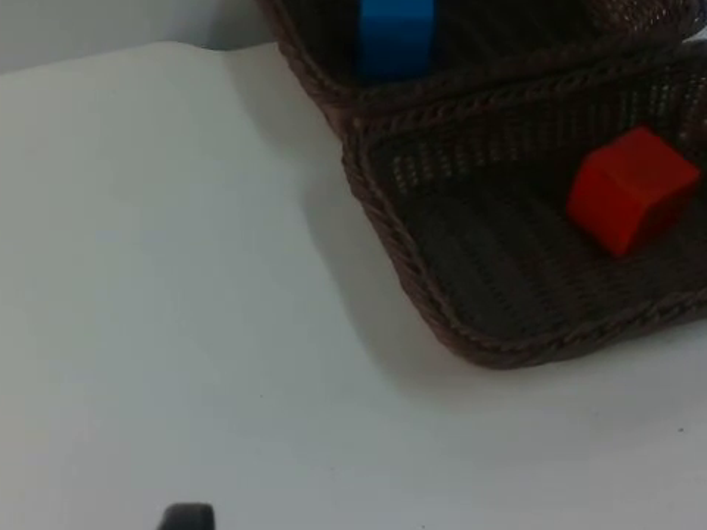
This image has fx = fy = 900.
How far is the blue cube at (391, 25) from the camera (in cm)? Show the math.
Real span ≈ 5.1 cm
Endpoints: (360, 25), (435, 27)
Apparent span = √((435 − 360)² + (27 − 25)²) = 75 px
Depth = focal length × real span ÷ apparent span = 900 × 5.1 ÷ 75 = 61.2 cm
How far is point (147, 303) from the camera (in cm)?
56.6
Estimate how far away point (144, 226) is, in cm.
60.3
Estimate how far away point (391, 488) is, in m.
0.49
